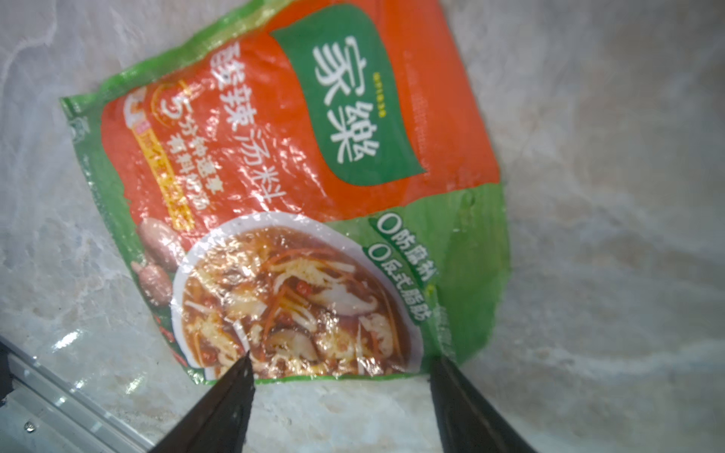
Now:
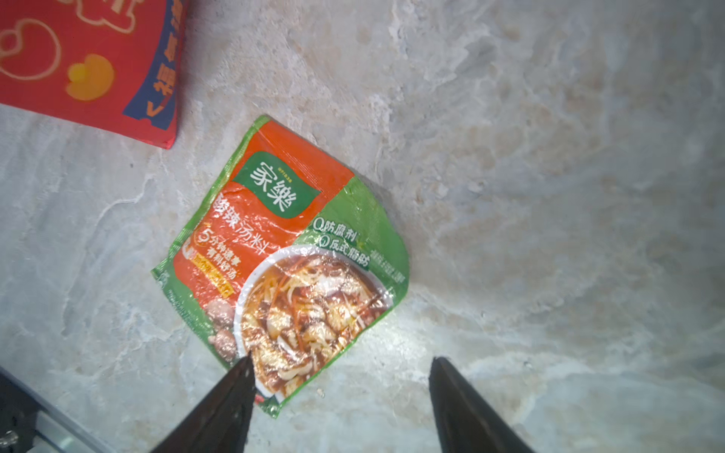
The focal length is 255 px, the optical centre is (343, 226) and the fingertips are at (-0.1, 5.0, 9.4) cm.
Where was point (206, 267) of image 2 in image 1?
[159, 164]
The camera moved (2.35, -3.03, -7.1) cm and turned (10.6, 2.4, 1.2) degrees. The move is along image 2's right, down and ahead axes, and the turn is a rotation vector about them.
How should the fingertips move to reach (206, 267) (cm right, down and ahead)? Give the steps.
Match in image 1: (159, 164)
Lens distortion: small, but non-square pixels can throw off triangulation
Estimated depth: about 16.1 cm
Right of the camera: about -8.6 cm
Down from the camera: about 2.4 cm
Offset = (right, down, depth) - fingertips = (-8.6, 2.4, 16.1) - (-0.1, 5.0, 9.4) = (-8.5, -2.6, 6.7) cm
Is that point where the fingertips would close? no
